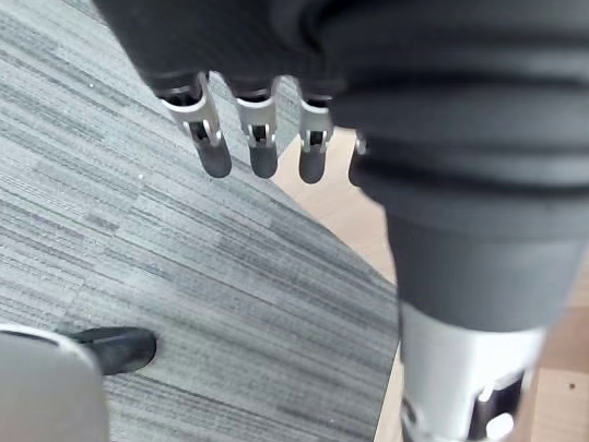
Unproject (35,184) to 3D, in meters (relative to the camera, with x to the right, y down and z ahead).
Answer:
(-0.392, -0.054, 0.523)

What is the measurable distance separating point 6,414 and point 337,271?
564mm

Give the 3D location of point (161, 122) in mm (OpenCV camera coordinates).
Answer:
(-241, -178, 620)

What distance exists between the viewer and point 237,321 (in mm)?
589

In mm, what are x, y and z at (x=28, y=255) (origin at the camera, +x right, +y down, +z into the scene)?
(-387, 52, 499)

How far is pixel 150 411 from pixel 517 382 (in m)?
0.580

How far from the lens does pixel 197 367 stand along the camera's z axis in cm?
54.7

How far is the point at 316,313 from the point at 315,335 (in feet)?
0.137

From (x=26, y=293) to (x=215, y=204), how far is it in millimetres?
305

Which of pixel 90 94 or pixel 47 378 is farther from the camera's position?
pixel 90 94

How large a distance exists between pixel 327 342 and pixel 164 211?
0.391 metres

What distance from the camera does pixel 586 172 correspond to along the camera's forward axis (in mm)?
42

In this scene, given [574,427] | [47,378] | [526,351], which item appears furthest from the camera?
[574,427]

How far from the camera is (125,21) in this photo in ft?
0.217

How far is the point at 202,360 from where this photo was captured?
1.813 ft

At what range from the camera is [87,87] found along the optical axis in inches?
23.05

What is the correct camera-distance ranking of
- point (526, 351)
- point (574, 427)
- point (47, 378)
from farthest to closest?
point (574, 427) > point (47, 378) > point (526, 351)

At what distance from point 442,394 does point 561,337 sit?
0.568 m

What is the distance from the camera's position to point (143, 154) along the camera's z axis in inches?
23.45

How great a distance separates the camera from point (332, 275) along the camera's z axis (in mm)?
680

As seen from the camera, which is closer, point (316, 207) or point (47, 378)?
point (47, 378)

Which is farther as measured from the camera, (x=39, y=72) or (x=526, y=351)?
(x=39, y=72)

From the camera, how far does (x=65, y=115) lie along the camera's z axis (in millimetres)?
562
